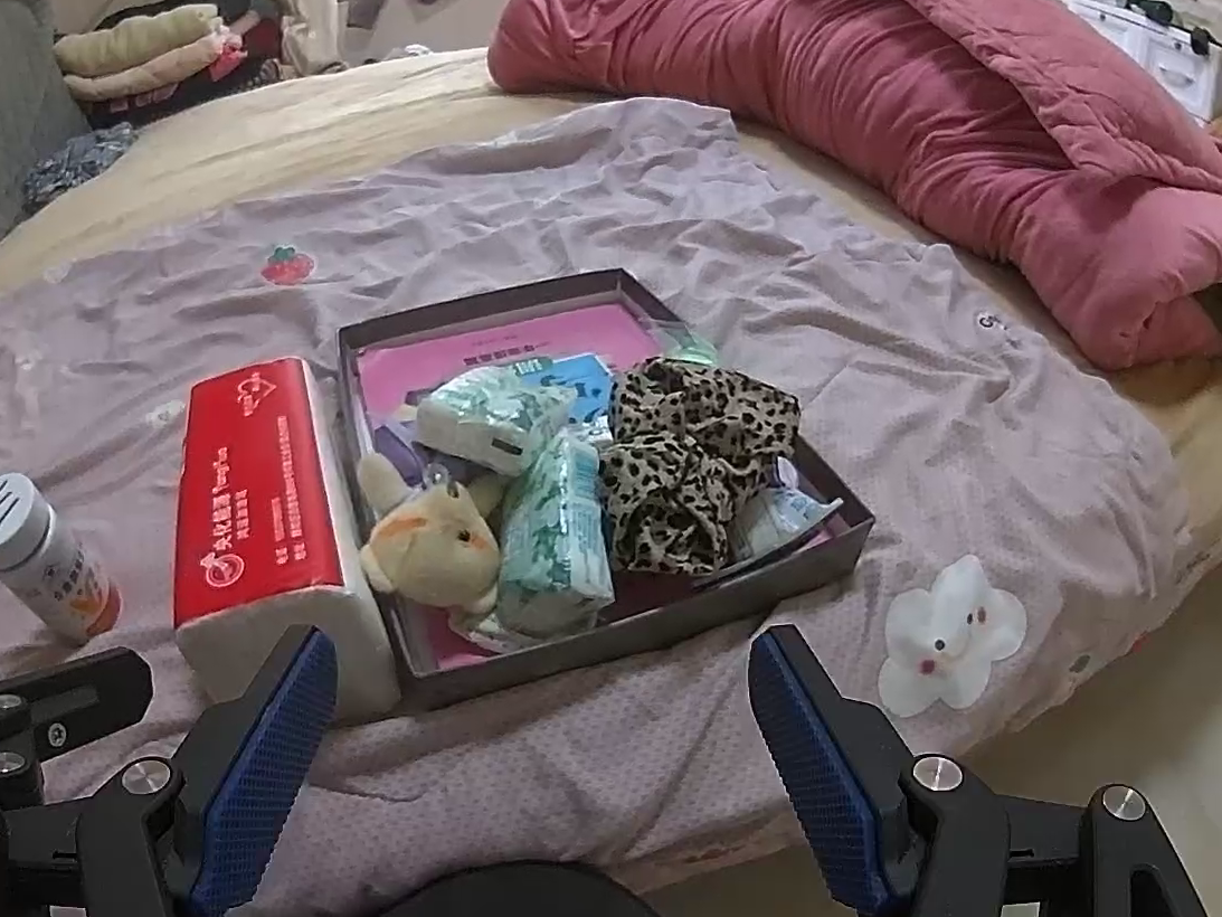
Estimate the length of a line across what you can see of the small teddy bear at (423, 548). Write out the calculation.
Physical span ≈ 5.5 cm
Opposite edges: (413, 600), (438, 475)
Span in pixels = sqrt((438 - 413)^2 + (600 - 475)^2) = 127 px
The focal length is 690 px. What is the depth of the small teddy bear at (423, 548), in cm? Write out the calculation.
Distance from the camera = focal length * physical span / span in pixels = 690 * 5.5 / 127 = 29.9 cm
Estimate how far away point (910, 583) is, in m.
0.312
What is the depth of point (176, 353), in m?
0.549
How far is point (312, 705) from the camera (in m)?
0.108
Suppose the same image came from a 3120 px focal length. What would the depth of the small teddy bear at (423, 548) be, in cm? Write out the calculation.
Distance from the camera = focal length * physical span / span in pixels = 3120 * 5.5 / 127 = 135.1 cm
